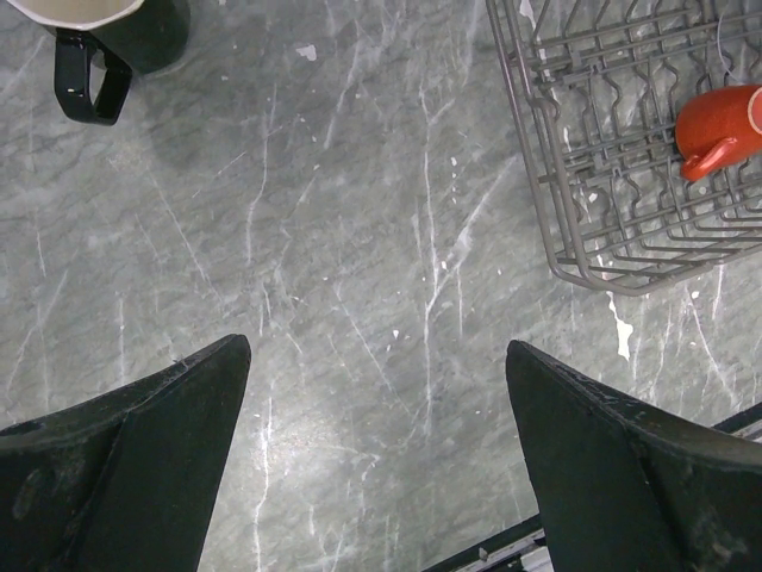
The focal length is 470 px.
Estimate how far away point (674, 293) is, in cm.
42.5
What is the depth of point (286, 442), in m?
0.37
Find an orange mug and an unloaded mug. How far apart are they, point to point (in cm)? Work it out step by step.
Orange mug: pixel (718, 130), depth ≈ 36.0 cm
Unloaded mug: pixel (138, 35), depth ≈ 24.2 cm
Difference across the image ≈ 39.1 cm
Depth difference = 36.0 - 24.2 = 11.8 cm
Total distance = √(difference across the image² + depth difference²) = √(39.1² + 11.8²) = 40.8 cm
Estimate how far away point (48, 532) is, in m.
0.06
